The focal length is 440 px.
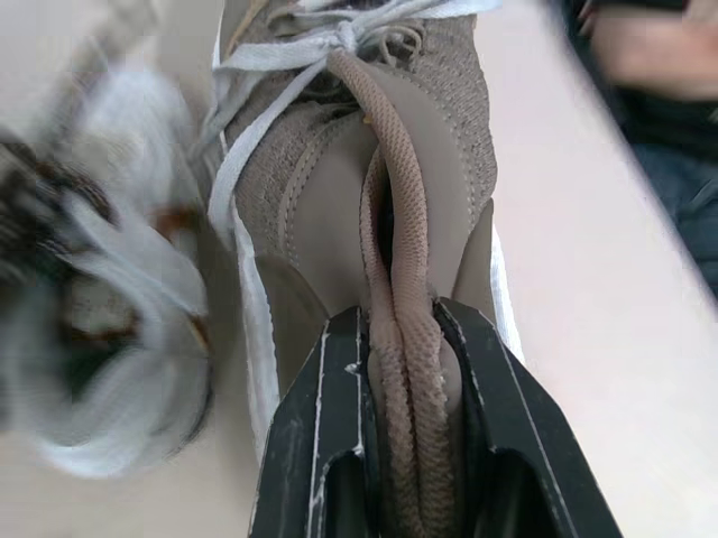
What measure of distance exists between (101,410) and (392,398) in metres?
0.09

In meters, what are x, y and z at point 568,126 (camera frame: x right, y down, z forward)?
(0.129, -0.089, 0.267)

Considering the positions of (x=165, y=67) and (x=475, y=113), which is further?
(x=165, y=67)

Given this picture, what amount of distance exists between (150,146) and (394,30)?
3.91 inches

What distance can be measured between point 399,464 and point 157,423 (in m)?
0.09

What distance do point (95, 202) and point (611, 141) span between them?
0.930 feet

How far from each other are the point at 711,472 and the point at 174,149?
26.7 centimetres

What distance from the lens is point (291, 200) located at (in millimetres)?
103

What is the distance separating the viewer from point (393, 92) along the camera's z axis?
9.2 centimetres

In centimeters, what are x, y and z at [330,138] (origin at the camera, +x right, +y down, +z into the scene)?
(-0.7, -3.1, 10.3)

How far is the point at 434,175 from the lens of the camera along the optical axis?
0.296ft

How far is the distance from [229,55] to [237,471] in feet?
0.45

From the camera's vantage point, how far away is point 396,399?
0.06 meters

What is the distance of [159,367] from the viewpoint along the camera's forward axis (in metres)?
0.12

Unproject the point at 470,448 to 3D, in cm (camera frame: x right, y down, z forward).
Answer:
(1.5, 2.4, 5.9)

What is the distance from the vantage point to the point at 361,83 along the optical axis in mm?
91

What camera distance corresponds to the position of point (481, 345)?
0.226ft

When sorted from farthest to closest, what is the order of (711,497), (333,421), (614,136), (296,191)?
(614,136) > (711,497) > (296,191) > (333,421)

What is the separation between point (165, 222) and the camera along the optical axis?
0.15 meters

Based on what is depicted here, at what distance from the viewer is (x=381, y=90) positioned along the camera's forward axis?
0.296ft

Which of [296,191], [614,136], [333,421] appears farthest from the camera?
[614,136]

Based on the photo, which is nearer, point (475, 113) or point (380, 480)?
point (380, 480)

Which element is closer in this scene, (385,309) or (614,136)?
(385,309)
